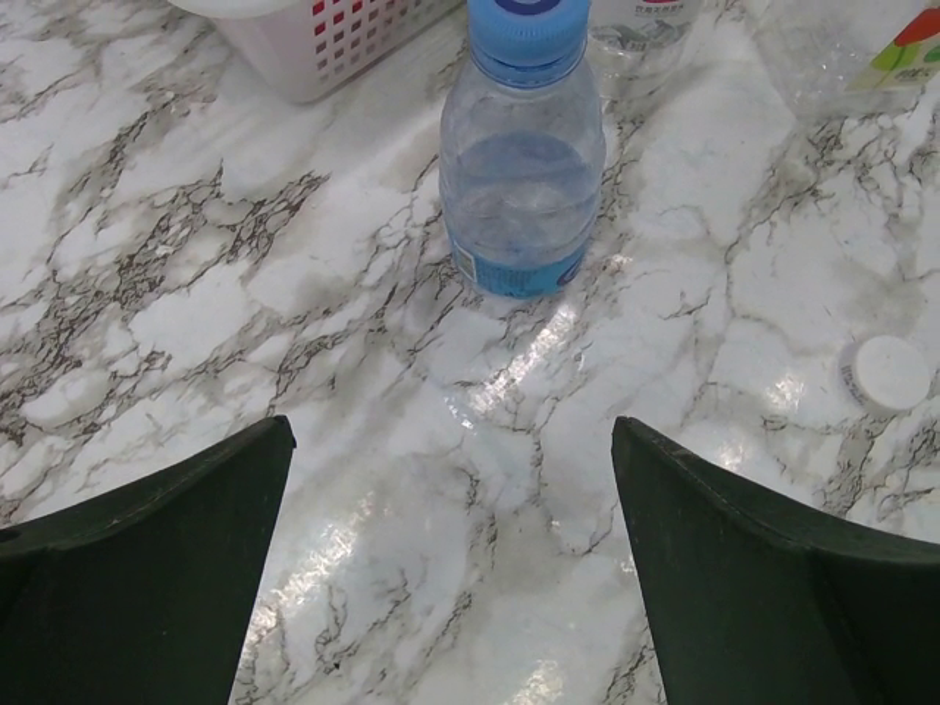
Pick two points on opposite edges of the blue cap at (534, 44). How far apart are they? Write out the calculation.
True span ≈ 3.0 cm
Edge pixels: (470, 44), (585, 44)
Apparent span = 585 − 470 = 115 px
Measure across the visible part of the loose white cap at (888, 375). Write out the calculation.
True span ≈ 3.9 cm
Edge pixels: (875, 336), (900, 411)
Apparent span = √((900 − 875)² + (411 − 336)²) = 79 px
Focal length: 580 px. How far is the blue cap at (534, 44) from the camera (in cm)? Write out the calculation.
Distance from the camera = focal length × true span / apparent span = 580 × 3.0 / 115 = 15.1 cm
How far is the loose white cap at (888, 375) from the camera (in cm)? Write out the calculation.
Distance from the camera = focal length × true span / apparent span = 580 × 3.9 / 79 = 28.6 cm
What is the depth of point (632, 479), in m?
0.134
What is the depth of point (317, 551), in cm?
25.6
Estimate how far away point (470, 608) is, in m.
0.253
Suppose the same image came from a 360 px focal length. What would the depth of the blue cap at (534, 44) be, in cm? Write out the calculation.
Distance from the camera = focal length × true span / apparent span = 360 × 3.0 / 115 = 9.4 cm
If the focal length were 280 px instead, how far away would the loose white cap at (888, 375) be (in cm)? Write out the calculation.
Distance from the camera = focal length × true span / apparent span = 280 × 3.9 / 79 = 13.8 cm
